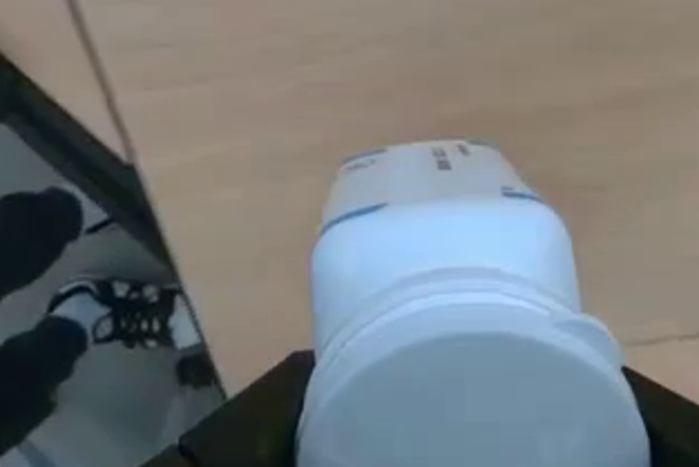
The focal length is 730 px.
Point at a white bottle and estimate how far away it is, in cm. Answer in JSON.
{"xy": [474, 461], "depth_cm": 7.9}
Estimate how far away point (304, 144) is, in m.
0.177
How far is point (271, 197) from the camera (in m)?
0.184
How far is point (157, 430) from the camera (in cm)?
116.0
